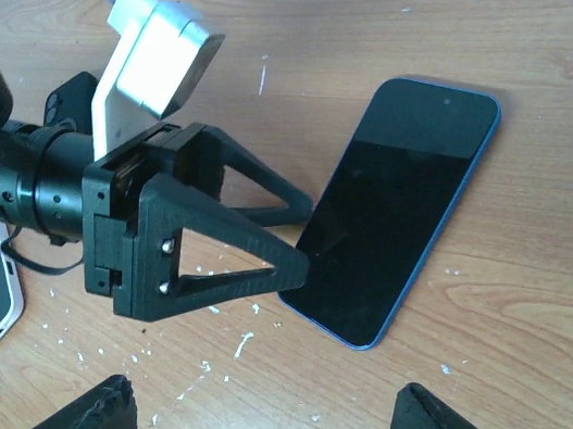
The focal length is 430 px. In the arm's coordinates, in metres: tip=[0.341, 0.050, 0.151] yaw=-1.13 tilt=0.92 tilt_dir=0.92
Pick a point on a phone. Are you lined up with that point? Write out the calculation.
Phone: pixel (421, 138)
Going straight down, the gripper lands at: (416, 388)
Gap right in the picture ≈ 0.018 m
Gap up in the picture ≈ 0.130 m
Picture right, in the arm's axes = (cos(yaw), sin(yaw)) = (cos(-1.13), sin(-1.13)) = (0.427, -0.904)
Picture up, in the arm's axes = (-sin(yaw), cos(yaw)) = (0.904, 0.427)
Move = gap right * picture right + gap up * picture up = 0.018 * (0.427, -0.904) + 0.130 * (0.904, 0.427) = (0.125, 0.039) m
New position = tip + move = (0.341, 0.050) + (0.125, 0.039) = (0.466, 0.089) m
Length of the move = sqrt(0.125^2 + 0.039^2) = 0.131 m
Lined up (within 0.02 m)? 0.131 >= 0.02, so no
